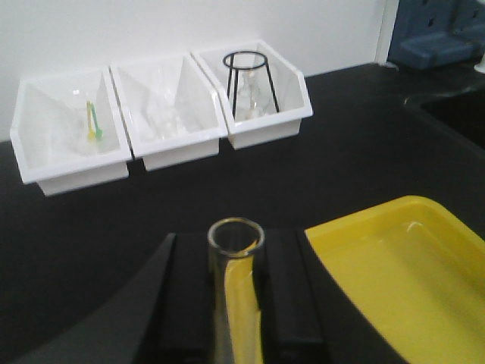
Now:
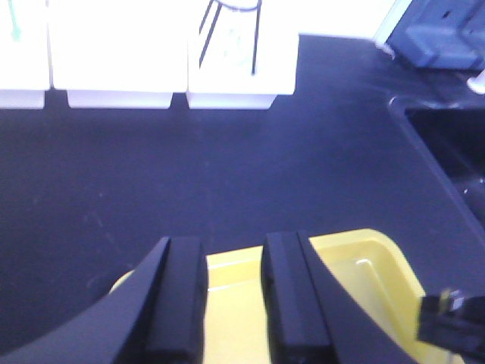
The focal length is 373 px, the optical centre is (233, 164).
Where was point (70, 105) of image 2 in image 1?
[147, 169]
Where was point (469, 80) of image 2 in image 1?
[475, 66]
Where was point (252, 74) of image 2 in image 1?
[278, 112]
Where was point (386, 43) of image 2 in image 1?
[388, 61]
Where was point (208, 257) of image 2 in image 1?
hidden
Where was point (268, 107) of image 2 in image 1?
[297, 132]
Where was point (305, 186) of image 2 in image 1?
[345, 181]
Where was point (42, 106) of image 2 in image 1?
[127, 175]
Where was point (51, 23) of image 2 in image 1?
[124, 112]
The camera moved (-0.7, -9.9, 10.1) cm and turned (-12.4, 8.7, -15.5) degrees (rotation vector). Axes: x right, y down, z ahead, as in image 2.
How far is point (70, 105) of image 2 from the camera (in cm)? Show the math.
In image 1: (147, 169)
Lens distortion: small
Corrected for the turn = (147, 169) rotated by (12.4, -8.7, 15.5) degrees = (95, 53)
Parallax in y = 53 - 105 = -52 px
Pixels from centre = 53 - 164 = -111 px
Depth = (focal length * move down - pixels from centre * move ahead) / parallax = (373 * (-9.9) - (-111) * 10.1) / (-52) = (-3692.7 - (-1121.1)) / (-52) = -2571.6 / (-52) = 49.5 cm
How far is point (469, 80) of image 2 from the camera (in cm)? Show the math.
In image 1: (475, 66)
Lens distortion: small
Corrected for the turn = (475, 66) rotated by (12.4, -8.7, 15.5) degrees = (440, 49)
Parallax in y = 49 - 80 = -31 px
Pixels from centre = 49 - 164 = -115 px
Depth = (focal length * move down - pixels from centre * move ahead) / parallax = (373 * (-9.9) - (-115) * 10.1) / (-31) = (-3692.7 - (-1161.5)) / (-31) = -2531.2 / (-31) = 81.7 cm
